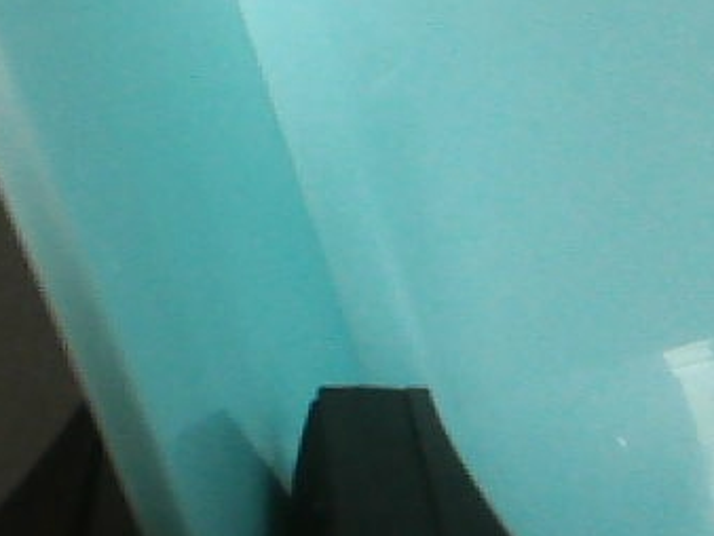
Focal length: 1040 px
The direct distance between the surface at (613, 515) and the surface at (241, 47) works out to 12.6 cm.
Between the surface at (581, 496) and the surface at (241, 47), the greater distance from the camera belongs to the surface at (581, 496).
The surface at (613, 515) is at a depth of 23.3 cm.
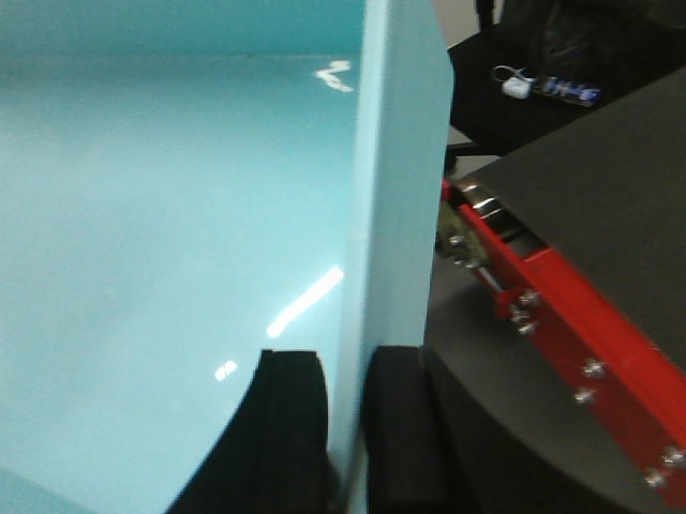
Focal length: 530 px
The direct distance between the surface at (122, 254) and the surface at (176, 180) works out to 4.1 cm.
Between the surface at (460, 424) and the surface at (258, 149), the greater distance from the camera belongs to the surface at (258, 149).
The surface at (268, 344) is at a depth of 21.1 cm.
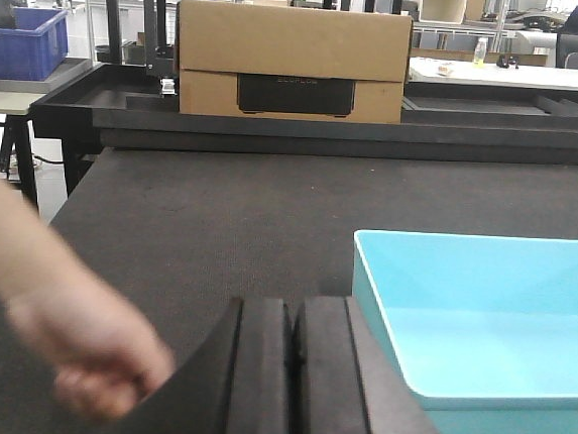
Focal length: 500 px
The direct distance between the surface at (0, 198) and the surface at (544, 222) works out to 79.9 cm.
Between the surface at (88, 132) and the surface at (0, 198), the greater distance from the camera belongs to the surface at (88, 132).
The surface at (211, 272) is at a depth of 64.0 cm.
